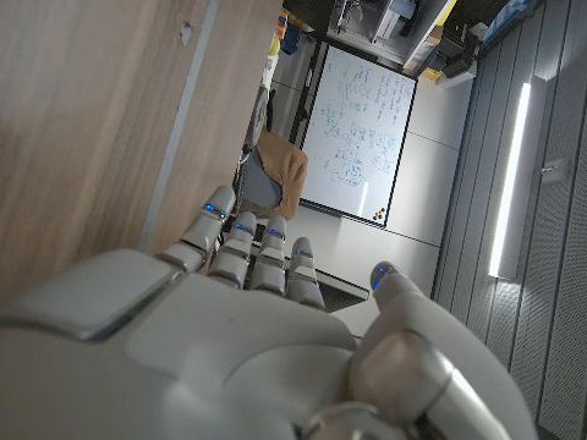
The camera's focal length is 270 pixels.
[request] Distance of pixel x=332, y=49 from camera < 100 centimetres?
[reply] No.
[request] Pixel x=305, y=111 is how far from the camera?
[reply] Looks like 204 centimetres.
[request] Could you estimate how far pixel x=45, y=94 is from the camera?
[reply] I'd say 13 centimetres.
